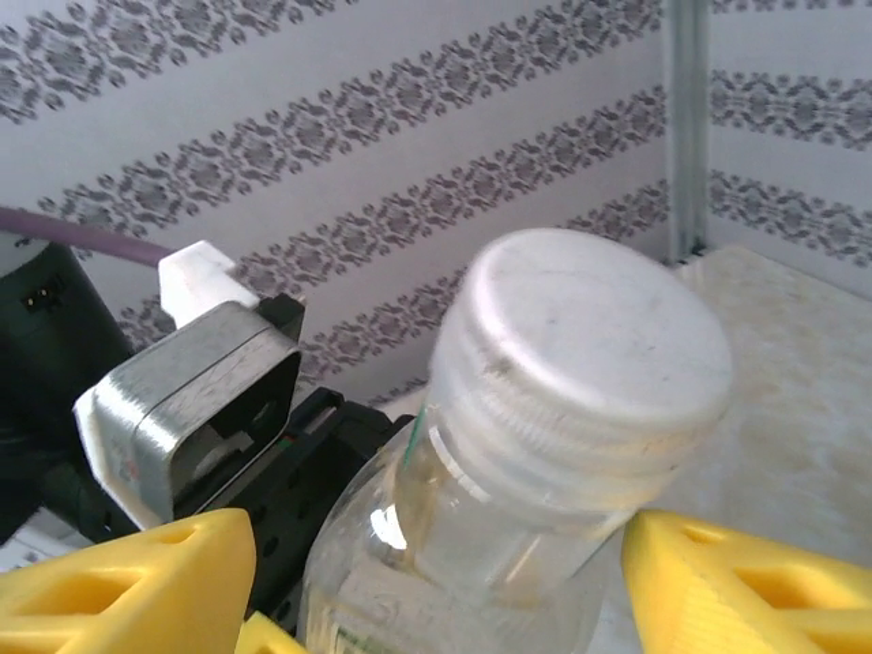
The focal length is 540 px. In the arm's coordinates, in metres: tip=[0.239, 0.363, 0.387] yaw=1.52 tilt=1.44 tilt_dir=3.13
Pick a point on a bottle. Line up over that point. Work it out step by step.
Bottle: pixel (572, 368)
Where the gripper would land: below the image
Error right in the image ≈ 0.027 m
Error up in the image ≈ -0.005 m, ignoring height (the point only appears above the landing spot because of the viewpoint)
Image right, in the arm's axes = (cos(yaw), sin(yaw)) = (cos(1.52), sin(1.52)) = (0.051, 0.999)
Image up, in the arm's axes = (-sin(yaw), cos(yaw)) = (-0.999, 0.051)
Move = error right × image right + error up × image up = 0.027 × (0.051, 0.999) + (-0.005) × (-0.999, 0.051) = (0.006, 0.027) m
Goal = tip + move = (0.239, 0.363) + (0.006, 0.027) = (0.245, 0.390) m
Length of the move = √(0.006² + 0.027²) = 0.028 m
Lined up before moving (within 0.02 m)? 0.028 ≥ 0.02, so no
